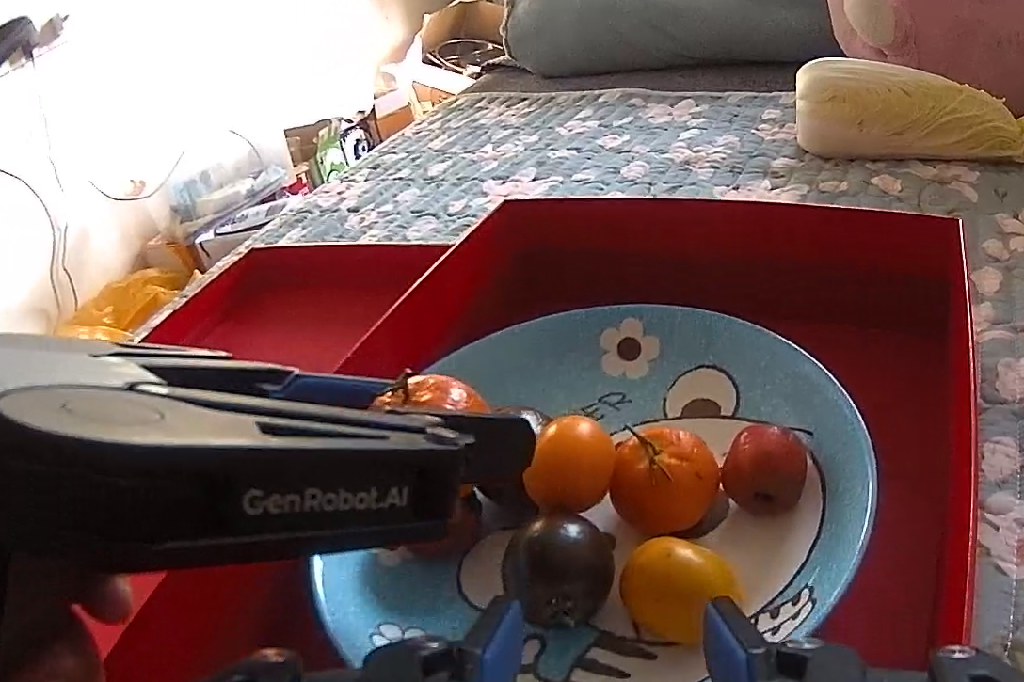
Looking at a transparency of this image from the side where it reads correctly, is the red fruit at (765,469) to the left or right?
right

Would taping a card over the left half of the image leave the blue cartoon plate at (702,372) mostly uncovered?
yes

